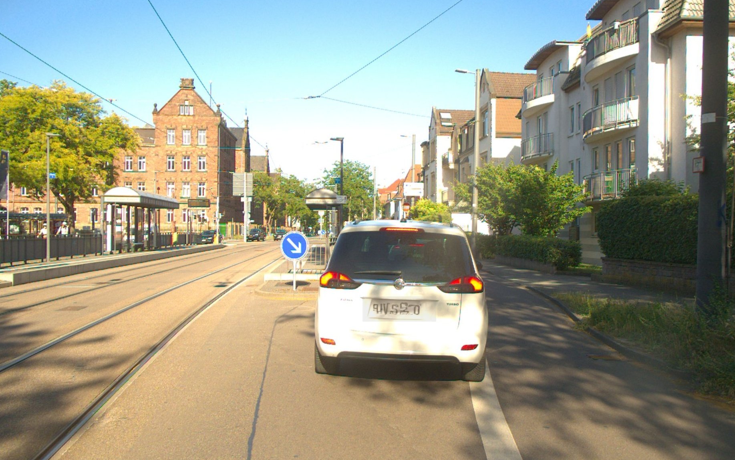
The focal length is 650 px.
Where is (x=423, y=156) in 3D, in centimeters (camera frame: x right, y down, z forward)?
(663, -823, 7624)

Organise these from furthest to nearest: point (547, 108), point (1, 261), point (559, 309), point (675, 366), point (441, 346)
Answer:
point (547, 108), point (1, 261), point (559, 309), point (675, 366), point (441, 346)

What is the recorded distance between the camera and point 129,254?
1194 inches

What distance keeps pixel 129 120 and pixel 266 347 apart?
5261 centimetres

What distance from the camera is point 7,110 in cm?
5123

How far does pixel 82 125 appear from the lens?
2103 inches

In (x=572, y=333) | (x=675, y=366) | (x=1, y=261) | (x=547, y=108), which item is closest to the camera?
(x=675, y=366)

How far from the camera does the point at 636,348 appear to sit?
8682 millimetres

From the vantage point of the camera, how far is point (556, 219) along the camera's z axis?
94.8 ft

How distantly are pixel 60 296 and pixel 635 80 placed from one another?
2213 centimetres

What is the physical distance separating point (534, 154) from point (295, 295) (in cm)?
2533

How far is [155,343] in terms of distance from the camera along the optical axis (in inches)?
346

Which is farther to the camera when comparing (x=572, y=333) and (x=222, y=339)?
(x=572, y=333)

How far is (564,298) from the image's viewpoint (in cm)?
1465

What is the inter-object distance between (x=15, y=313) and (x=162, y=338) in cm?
445

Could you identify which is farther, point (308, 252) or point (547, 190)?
point (547, 190)

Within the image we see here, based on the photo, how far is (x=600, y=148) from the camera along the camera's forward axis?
2936 cm

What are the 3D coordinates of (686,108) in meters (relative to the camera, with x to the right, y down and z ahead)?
(11.71, -4.23, 23.66)

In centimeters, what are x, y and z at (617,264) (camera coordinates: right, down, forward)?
(715, 93, 1845)

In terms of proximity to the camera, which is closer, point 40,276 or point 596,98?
point 40,276

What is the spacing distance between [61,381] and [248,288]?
33.8 feet

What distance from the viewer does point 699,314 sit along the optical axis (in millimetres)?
7709

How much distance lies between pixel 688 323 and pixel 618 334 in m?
1.98
